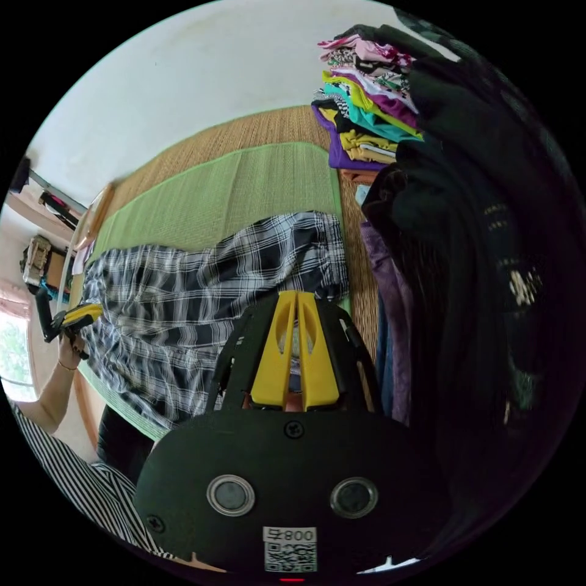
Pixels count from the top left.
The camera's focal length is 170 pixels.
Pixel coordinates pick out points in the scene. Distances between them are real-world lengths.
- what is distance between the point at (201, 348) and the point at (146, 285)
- 9.4 inches
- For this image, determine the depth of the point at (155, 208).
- 14.9 inches
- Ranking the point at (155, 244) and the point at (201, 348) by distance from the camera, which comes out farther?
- the point at (155, 244)
